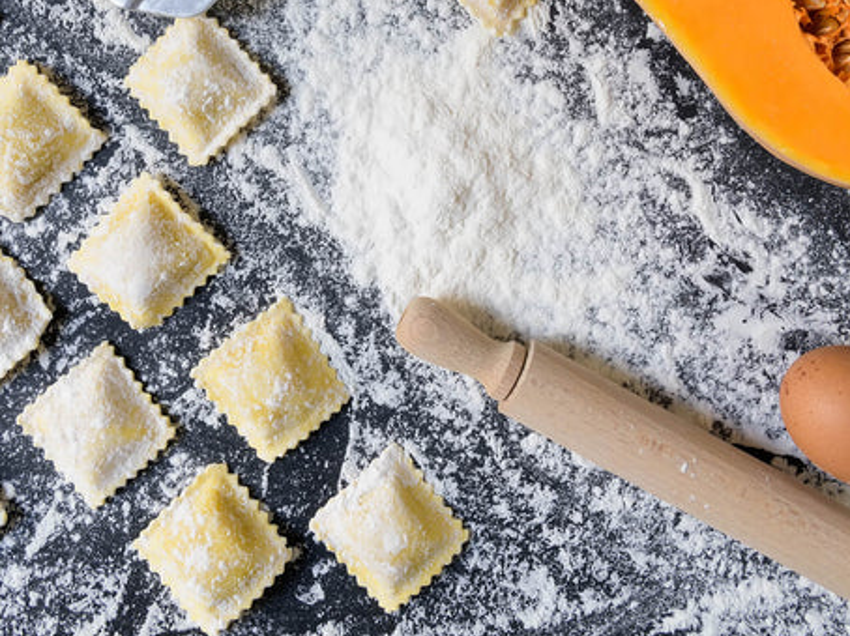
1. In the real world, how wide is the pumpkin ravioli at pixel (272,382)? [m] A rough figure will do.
Looks like 0.04 meters.
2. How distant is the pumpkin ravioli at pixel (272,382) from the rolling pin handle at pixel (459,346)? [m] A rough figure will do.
Just about 0.06 meters.
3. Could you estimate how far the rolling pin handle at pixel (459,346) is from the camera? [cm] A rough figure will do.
45 centimeters.
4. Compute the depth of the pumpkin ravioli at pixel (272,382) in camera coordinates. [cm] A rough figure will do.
Estimated at 47 centimeters.
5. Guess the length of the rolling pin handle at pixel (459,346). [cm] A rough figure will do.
I'd say 4 centimeters.
